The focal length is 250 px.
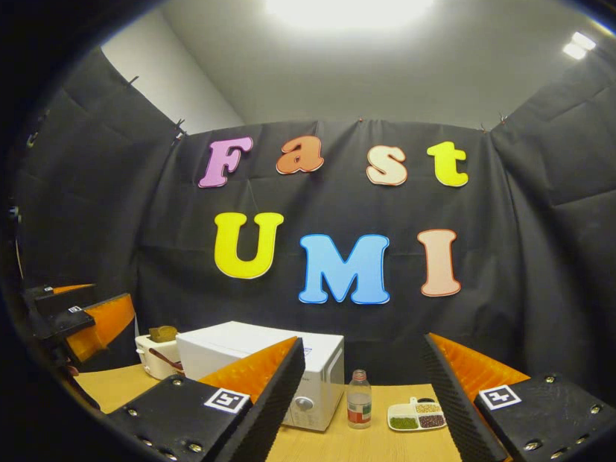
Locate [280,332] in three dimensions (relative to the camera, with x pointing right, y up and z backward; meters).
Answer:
(-0.099, -0.352, -0.683)

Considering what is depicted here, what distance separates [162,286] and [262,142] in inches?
38.04

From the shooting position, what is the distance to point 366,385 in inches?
17.04

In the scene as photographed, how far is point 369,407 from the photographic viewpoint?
1.396 ft

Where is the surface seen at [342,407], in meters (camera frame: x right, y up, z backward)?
(0.065, -0.604, -0.538)

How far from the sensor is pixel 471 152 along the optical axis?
2.824 feet

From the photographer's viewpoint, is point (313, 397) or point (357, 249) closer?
point (313, 397)

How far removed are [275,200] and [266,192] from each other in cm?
6.8

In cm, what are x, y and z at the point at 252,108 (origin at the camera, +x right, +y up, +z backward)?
(-74.9, 164.3, -250.2)

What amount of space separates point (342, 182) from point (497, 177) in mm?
670

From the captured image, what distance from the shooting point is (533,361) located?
1.321 feet

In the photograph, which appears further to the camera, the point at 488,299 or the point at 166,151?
the point at 166,151

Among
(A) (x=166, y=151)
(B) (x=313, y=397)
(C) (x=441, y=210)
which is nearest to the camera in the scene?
(B) (x=313, y=397)

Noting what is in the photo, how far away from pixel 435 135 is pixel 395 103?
57.45 inches

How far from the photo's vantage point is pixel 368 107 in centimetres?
219.7

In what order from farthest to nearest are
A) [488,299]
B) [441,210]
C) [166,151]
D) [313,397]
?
[166,151]
[441,210]
[488,299]
[313,397]

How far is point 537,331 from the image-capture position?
432 millimetres

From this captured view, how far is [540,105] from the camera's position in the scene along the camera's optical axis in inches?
17.25

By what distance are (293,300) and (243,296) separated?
216 millimetres

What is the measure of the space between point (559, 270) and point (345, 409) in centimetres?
82.6

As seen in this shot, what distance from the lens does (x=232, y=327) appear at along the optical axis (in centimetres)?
69.6

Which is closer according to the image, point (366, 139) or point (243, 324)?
point (243, 324)

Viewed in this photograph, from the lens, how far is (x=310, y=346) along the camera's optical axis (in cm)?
55.3
